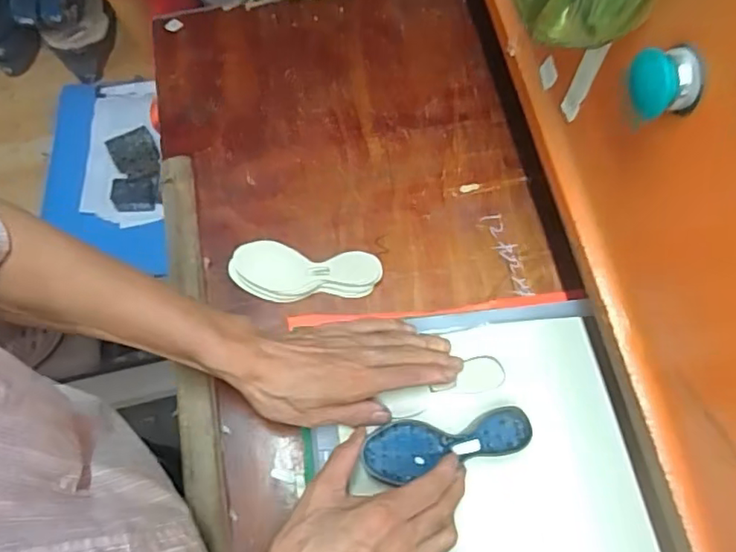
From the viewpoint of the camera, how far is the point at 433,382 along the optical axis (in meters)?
0.467

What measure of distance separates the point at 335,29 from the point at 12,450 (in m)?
0.579

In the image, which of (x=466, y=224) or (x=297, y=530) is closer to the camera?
(x=297, y=530)

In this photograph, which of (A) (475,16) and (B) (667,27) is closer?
(B) (667,27)

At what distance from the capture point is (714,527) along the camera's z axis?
1.203ft

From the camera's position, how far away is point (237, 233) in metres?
0.592

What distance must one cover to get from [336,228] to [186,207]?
0.152 metres

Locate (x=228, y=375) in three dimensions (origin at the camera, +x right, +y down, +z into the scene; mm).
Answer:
(-106, 76, 449)

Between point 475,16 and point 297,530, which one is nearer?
point 297,530

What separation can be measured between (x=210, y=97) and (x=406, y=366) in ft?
1.265

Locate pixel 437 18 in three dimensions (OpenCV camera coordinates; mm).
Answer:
(86, -315, 709)

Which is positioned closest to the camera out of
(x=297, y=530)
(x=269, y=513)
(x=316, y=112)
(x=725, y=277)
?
(x=725, y=277)

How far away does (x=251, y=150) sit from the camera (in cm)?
63.4

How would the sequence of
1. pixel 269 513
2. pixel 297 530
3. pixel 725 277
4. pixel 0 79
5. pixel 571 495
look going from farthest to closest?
1. pixel 0 79
2. pixel 571 495
3. pixel 269 513
4. pixel 297 530
5. pixel 725 277

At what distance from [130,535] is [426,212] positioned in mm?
405

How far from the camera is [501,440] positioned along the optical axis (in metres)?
0.470

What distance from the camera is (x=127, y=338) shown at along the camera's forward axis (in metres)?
0.437

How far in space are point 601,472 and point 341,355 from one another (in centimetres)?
30.6

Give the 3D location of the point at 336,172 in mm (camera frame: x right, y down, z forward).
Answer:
(-34, -112, 631)

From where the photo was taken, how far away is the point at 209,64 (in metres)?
0.671

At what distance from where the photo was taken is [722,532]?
0.362 m

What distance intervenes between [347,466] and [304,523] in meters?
0.051

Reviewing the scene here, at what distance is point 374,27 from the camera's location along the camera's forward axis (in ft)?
2.304
